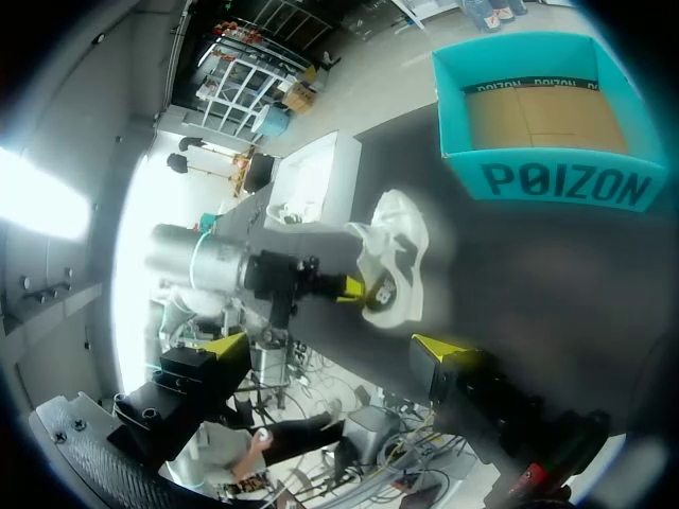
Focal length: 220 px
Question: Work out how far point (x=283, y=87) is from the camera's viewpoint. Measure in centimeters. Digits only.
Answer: 256.9

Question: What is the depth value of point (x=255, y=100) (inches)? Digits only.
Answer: 118.5

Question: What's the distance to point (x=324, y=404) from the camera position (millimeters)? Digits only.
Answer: 1617

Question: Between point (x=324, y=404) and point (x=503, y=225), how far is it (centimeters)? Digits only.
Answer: 190.2

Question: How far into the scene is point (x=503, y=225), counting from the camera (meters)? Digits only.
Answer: 0.307

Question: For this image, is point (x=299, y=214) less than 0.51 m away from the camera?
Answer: no

